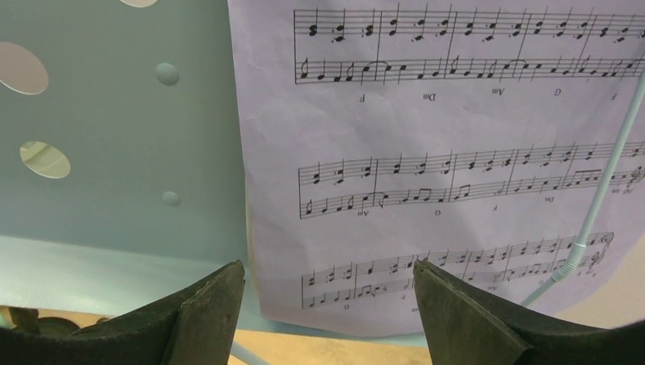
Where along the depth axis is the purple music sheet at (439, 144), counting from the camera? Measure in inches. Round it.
5 inches.
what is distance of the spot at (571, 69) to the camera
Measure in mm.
128 millimeters.
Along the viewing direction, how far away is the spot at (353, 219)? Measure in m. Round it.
0.14 meters.
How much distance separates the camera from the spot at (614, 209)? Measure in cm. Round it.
17 centimeters.
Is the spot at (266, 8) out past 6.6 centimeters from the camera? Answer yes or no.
Yes.
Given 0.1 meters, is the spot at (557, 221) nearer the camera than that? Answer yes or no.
No.
